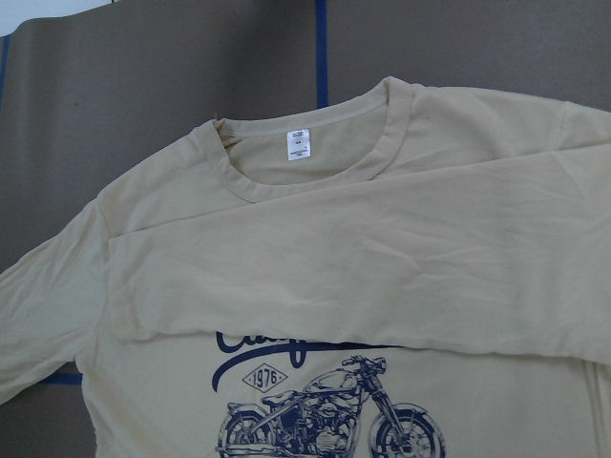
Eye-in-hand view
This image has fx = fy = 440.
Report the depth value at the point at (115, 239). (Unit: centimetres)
42.6 cm.
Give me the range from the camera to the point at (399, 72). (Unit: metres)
0.369 m.
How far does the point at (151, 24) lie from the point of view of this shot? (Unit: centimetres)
46.7 cm.
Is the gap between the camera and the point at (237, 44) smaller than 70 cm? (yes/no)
Yes.
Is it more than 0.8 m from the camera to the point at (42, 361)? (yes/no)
No.
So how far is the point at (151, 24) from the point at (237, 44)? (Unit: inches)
4.4 in.
